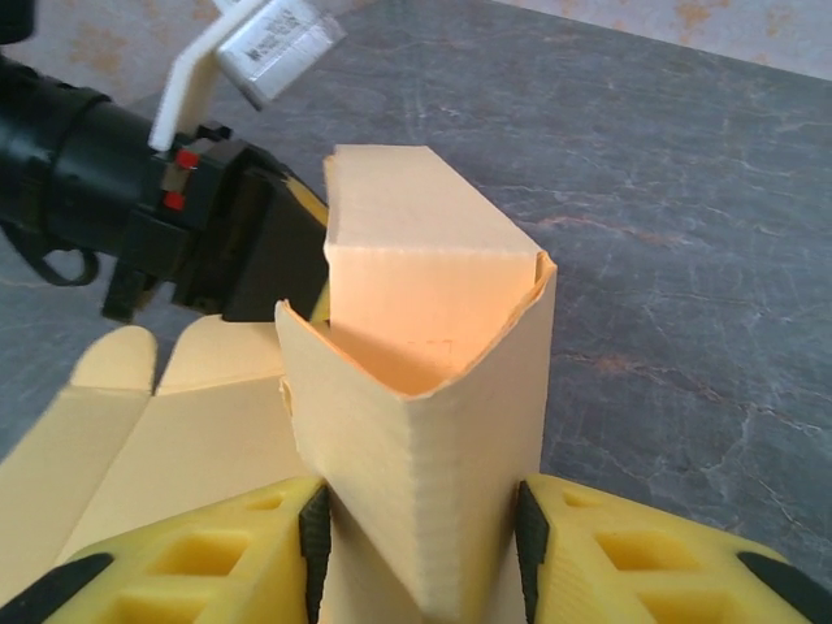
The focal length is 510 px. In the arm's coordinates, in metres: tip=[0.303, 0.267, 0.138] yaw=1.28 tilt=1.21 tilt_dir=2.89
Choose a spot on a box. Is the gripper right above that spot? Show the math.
Box: pixel (429, 442)
Where the gripper would land: (423, 498)
Offset right in the picture ≈ 0.004 m
Offset up in the picture ≈ -0.007 m (measured parallel to the ground, though from here the point appears above the landing spot)
Picture right, in the arm's axes = (cos(yaw), sin(yaw)) = (cos(1.28), sin(1.28)) = (0.287, 0.958)
Picture up, in the arm's axes = (-sin(yaw), cos(yaw)) = (-0.958, 0.287)
Move = offset right × picture right + offset up × picture up = 0.004 × (0.287, 0.958) + (-0.007) × (-0.958, 0.287) = (0.008, 0.002) m
Goal = tip + move = (0.303, 0.267) + (0.008, 0.002) = (0.311, 0.269) m
Distance to move = √(0.008² + 0.002²) = 0.008 m
Lined up (within 0.02 m)? 0.008 < 0.02, so yes
